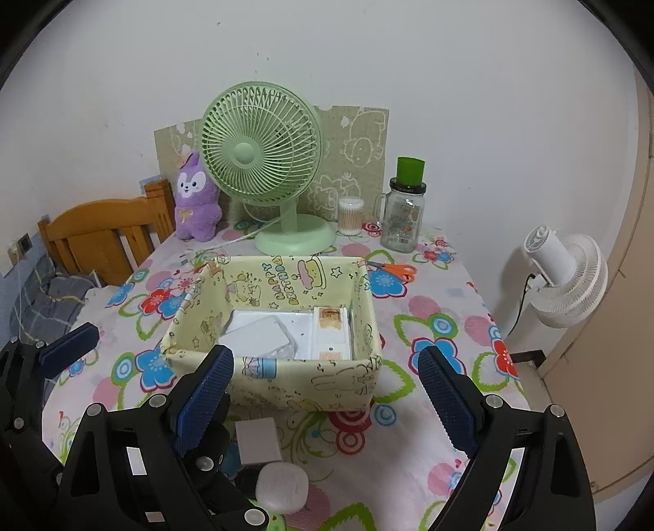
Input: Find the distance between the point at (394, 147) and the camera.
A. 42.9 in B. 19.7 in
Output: B.
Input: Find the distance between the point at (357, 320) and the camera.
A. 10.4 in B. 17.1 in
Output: A.
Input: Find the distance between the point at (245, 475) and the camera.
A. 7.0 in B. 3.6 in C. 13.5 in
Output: A.
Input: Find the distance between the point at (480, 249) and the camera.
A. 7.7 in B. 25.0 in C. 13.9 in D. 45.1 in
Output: B.
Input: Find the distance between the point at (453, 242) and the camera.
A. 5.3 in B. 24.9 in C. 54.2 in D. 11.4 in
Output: B.
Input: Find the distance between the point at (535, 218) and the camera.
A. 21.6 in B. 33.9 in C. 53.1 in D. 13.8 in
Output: A.
